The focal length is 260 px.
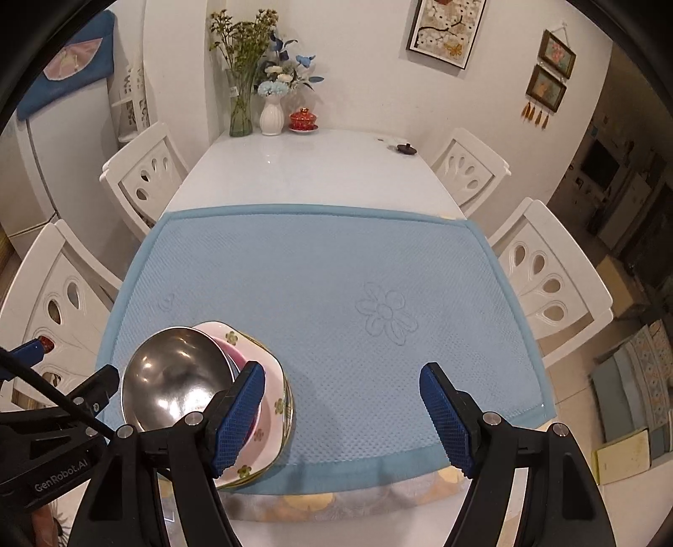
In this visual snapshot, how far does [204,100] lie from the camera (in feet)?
1.873

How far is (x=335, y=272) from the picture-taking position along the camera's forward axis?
414 mm

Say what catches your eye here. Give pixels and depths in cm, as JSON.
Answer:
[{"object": "worktop", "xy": [311, 168], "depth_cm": 64.1}]

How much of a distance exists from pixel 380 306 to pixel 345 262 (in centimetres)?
9.6

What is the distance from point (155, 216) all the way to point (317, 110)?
0.717 metres

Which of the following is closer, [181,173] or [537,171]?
[181,173]

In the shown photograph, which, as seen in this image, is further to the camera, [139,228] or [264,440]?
[139,228]

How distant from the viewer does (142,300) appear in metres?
0.323

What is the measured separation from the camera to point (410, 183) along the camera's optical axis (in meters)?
0.675

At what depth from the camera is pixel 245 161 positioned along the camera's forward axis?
0.640 meters

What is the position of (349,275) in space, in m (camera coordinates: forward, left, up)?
(0.414, -0.019, 0.032)

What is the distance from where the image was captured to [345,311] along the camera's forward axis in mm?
375

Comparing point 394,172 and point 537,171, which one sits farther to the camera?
point 537,171

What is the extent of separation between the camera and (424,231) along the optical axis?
20.29 inches

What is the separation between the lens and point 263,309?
35.4cm

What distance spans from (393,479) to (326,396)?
0.136 metres

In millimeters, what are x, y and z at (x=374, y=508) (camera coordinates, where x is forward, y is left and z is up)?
(223, -44, -247)

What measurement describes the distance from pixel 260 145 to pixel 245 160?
0.118 m
